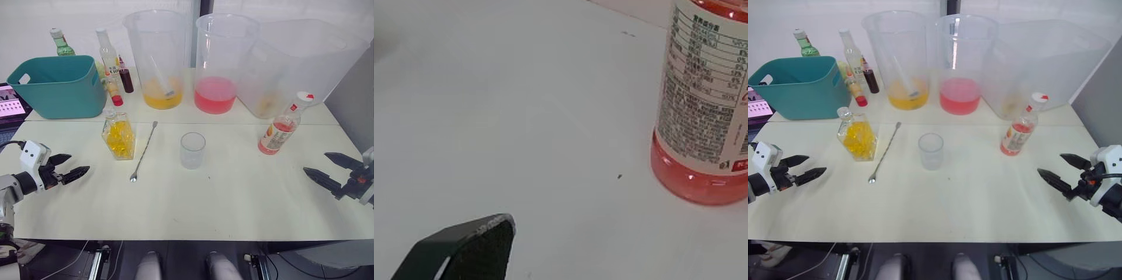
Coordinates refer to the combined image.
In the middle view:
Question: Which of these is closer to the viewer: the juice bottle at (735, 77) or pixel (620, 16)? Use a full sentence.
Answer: Looking at the juice bottle at (735, 77) and pixel (620, 16), the camera sits closer to the juice bottle at (735, 77).

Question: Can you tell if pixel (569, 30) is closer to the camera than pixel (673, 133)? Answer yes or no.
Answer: No

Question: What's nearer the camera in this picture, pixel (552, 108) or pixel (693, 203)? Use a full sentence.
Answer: Of pixel (693, 203) and pixel (552, 108), the one nearer the lens is pixel (693, 203).

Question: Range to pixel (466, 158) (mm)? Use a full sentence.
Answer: Along the camera's viewing axis, pixel (466, 158) is 265 millimetres out.

